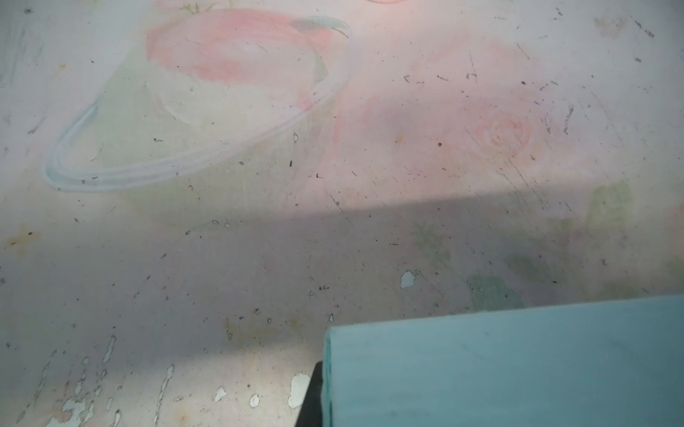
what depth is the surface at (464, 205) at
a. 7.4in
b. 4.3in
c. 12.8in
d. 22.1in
a.

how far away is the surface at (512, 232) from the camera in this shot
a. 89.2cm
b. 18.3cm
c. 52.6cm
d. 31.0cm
b.

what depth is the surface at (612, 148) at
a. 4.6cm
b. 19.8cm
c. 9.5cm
b.

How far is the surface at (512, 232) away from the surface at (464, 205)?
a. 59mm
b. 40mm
b.

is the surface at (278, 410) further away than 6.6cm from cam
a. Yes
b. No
a.

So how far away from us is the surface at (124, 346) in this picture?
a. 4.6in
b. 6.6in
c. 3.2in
b.

